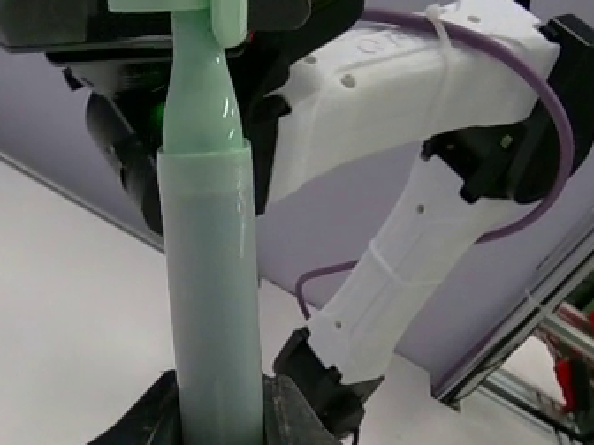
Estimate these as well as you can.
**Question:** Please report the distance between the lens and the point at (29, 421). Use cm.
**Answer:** 52.7 cm

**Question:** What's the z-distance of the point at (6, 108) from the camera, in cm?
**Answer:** 84.6 cm

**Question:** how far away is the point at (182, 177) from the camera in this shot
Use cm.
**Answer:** 10.5 cm

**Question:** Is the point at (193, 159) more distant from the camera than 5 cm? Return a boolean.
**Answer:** true

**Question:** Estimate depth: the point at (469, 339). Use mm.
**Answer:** 936 mm

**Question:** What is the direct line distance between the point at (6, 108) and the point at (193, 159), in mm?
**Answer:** 826 mm

